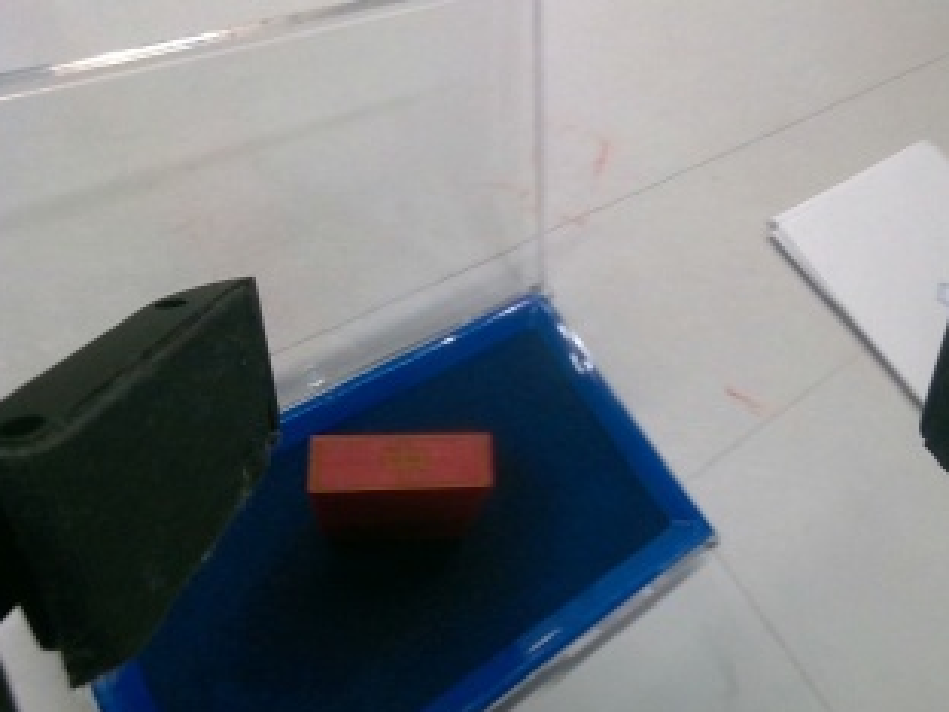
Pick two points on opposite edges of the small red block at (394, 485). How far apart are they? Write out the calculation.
Real size ≈ 3.4 cm
Opposite edges: (305, 485), (491, 485)
Size in the image = 491 - 305 = 186 px
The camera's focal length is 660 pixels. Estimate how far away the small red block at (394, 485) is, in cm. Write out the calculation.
Depth = focal length × real size / size in the image = 660 × 3.4 / 186 = 12.1 cm
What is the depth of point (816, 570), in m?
0.190
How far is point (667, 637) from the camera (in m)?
0.172
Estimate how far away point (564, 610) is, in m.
0.155
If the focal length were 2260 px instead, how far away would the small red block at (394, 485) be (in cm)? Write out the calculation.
Depth = focal length × real size / size in the image = 2260 × 3.4 / 186 = 41.3 cm
